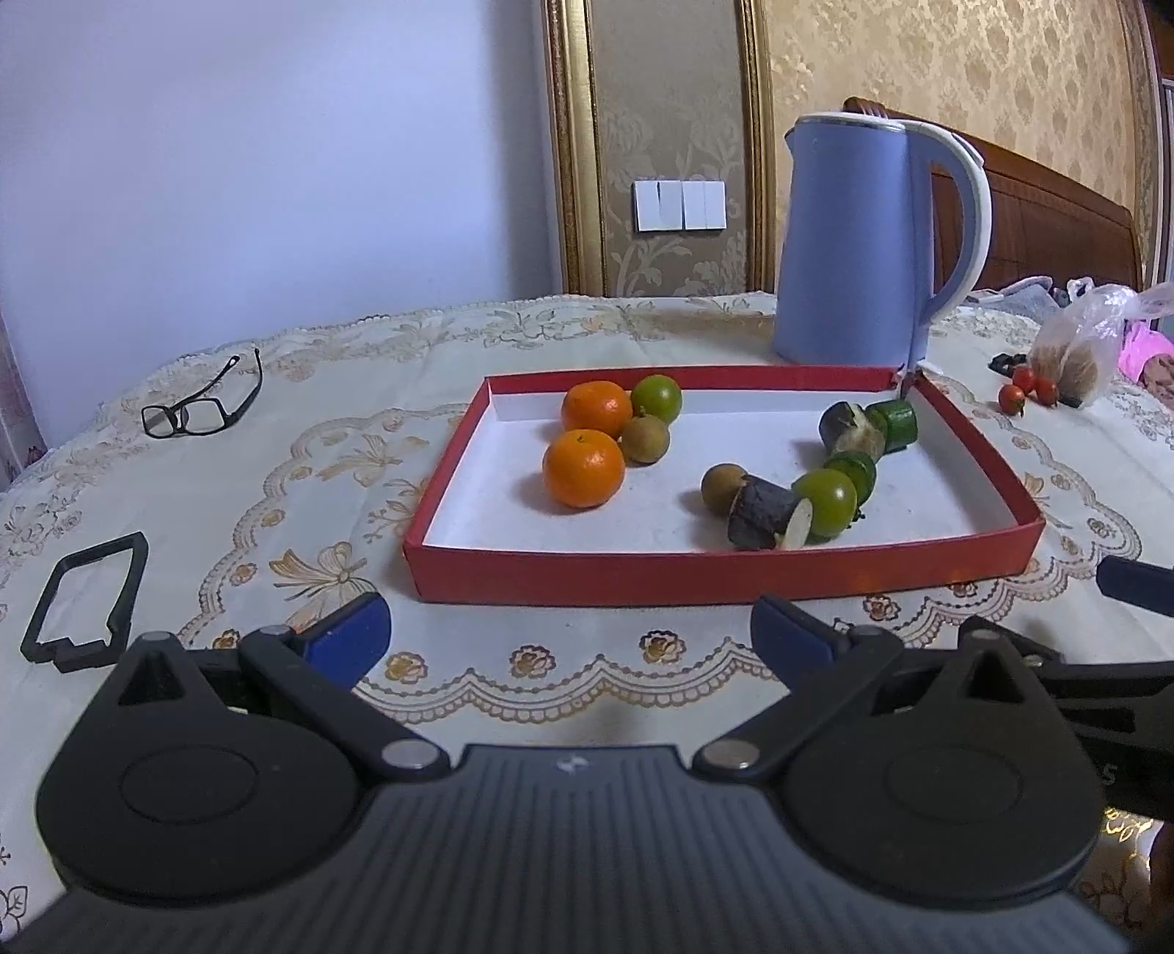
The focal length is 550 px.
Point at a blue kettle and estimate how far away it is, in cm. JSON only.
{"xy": [858, 299], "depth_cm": 39.2}
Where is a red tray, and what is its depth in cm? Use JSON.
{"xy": [947, 511], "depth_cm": 26.2}
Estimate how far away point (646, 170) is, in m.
0.828
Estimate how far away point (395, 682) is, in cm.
20.0
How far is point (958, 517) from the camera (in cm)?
25.6
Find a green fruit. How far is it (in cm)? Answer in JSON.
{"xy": [658, 395], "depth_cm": 34.9}
